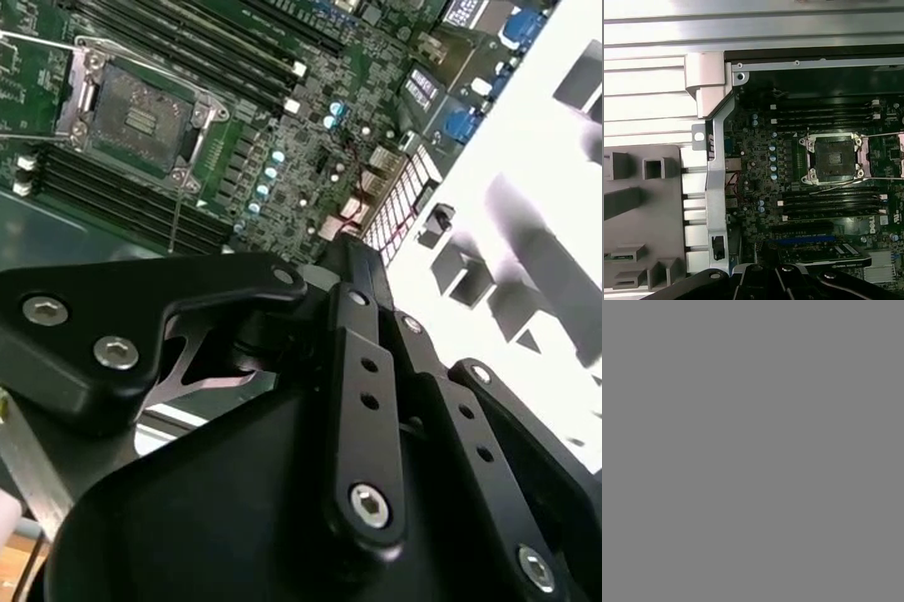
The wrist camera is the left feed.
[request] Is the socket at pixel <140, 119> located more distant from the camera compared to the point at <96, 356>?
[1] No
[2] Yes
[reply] [2] Yes
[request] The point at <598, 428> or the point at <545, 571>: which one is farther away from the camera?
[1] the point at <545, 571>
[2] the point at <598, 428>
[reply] [2] the point at <598, 428>
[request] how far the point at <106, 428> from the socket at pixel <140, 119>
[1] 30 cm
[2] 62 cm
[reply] [1] 30 cm
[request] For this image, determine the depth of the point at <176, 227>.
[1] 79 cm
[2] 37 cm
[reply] [2] 37 cm
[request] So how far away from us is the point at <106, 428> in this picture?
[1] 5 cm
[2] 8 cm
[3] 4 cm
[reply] [2] 8 cm
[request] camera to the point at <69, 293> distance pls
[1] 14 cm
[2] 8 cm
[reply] [2] 8 cm
